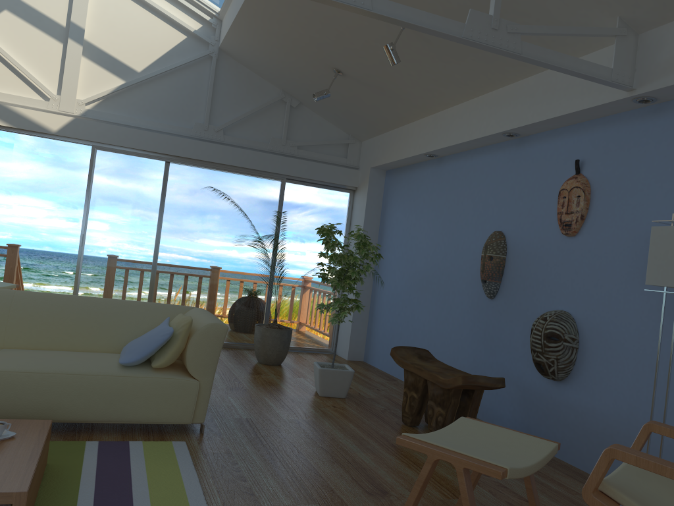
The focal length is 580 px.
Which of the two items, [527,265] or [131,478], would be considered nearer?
[131,478]

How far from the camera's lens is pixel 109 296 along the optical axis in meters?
6.05

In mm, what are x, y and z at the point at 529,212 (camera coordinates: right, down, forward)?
(1414, -297, 4286)

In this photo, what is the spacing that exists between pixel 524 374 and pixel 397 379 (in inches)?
73.1

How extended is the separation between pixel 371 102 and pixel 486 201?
5.65 ft

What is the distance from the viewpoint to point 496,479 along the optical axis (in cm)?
319

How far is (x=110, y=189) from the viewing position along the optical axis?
6023 millimetres

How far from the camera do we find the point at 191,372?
3.32 metres

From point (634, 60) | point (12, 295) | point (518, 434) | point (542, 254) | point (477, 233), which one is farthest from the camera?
point (477, 233)

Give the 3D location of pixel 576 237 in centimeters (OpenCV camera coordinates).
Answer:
(157, -10, 382)

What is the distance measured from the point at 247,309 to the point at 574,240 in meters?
3.81

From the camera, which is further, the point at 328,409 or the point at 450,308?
the point at 450,308

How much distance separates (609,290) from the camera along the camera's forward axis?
3.52 m

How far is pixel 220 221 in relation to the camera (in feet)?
21.1

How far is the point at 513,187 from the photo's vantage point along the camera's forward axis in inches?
177

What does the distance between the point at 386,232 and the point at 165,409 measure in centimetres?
378

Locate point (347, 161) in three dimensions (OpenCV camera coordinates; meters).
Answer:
(0.13, -1.08, 6.92)

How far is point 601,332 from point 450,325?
167 cm

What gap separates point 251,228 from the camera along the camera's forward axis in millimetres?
6553

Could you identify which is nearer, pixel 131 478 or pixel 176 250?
pixel 131 478

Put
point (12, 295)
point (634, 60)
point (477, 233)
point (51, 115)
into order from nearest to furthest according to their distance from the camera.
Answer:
point (634, 60)
point (12, 295)
point (477, 233)
point (51, 115)

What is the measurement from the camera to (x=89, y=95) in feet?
19.5

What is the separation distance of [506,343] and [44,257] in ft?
33.8
